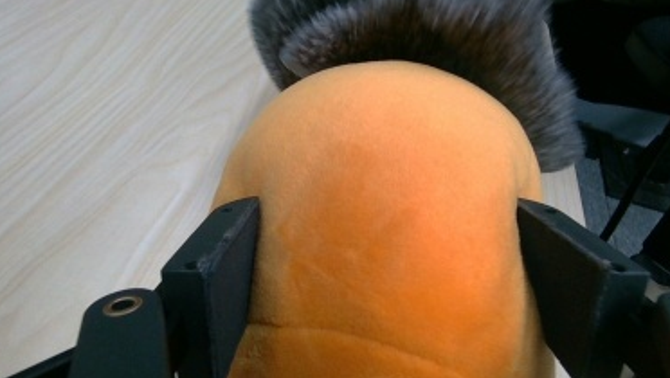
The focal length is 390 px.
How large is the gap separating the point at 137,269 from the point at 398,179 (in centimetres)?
15.1

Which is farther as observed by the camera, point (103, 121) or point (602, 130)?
point (602, 130)

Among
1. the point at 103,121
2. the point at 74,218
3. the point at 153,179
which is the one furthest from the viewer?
the point at 103,121

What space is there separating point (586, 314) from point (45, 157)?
0.845ft

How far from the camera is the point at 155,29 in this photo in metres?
0.32

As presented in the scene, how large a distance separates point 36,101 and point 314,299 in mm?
258

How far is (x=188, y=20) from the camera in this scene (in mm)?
328

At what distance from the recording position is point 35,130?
231mm

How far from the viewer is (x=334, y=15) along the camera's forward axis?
12.7 centimetres

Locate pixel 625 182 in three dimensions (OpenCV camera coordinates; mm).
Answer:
(934, -20, 1216)

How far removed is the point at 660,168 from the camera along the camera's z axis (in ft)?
3.86

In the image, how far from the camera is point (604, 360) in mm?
65

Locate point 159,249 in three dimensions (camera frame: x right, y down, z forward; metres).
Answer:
(-0.084, 0.029, 0.189)

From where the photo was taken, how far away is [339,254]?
79mm

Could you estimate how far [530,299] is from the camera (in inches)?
3.12

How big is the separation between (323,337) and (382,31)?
9.3 cm

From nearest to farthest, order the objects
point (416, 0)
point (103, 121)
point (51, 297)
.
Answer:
point (416, 0) → point (51, 297) → point (103, 121)

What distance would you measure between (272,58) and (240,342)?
0.325 ft

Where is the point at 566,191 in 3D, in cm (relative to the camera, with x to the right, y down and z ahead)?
(14.8, 0.2, 24.4)

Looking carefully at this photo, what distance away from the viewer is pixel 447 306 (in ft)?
0.24

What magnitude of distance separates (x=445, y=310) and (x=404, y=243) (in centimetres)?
1.5

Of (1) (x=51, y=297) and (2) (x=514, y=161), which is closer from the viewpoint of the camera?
(2) (x=514, y=161)
